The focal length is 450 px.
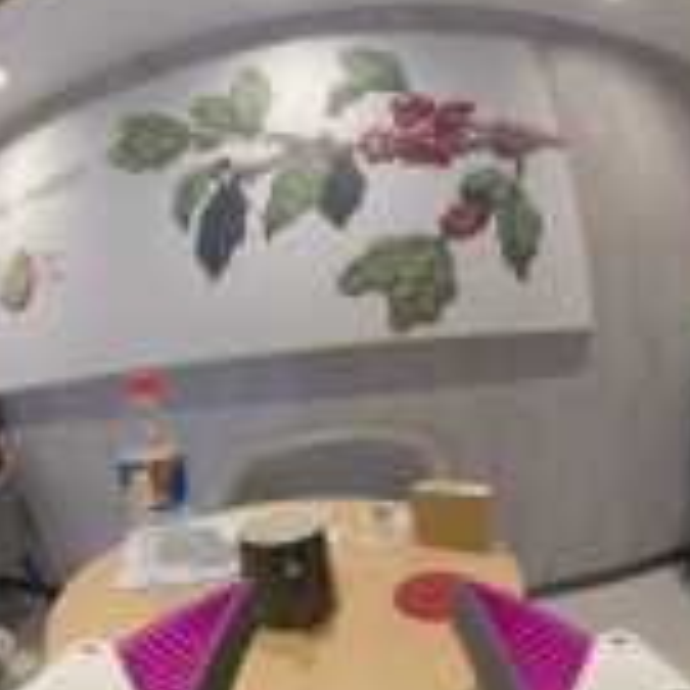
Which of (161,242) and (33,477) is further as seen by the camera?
(33,477)

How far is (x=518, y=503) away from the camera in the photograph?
4.815 feet

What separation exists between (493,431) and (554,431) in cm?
23.9

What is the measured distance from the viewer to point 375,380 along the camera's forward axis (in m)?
1.479

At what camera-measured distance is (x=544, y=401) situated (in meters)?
1.454

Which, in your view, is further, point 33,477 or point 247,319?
point 33,477

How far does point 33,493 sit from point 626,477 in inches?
100.31

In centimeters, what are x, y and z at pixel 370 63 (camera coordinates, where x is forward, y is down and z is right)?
(143.4, -107.4, 8.8)

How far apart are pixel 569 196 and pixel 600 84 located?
0.695 m

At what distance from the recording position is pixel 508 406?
1.458m

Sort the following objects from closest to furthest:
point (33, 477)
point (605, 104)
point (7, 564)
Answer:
point (7, 564) < point (605, 104) < point (33, 477)

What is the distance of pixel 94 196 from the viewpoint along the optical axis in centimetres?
149.1

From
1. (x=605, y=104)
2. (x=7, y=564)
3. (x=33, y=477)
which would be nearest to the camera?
(x=7, y=564)

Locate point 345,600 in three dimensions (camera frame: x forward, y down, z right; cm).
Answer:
(39.9, 25.6, -0.1)

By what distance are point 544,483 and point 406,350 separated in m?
0.707

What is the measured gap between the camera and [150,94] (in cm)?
148.1

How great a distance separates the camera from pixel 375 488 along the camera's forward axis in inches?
49.52

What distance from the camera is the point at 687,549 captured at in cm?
145.1

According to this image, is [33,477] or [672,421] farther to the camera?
[33,477]

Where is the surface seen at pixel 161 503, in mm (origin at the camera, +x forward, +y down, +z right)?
(353, 134, -164)

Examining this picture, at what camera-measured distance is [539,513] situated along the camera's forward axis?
146.6 cm

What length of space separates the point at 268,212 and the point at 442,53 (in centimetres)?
92.8

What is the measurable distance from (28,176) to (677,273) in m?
2.795
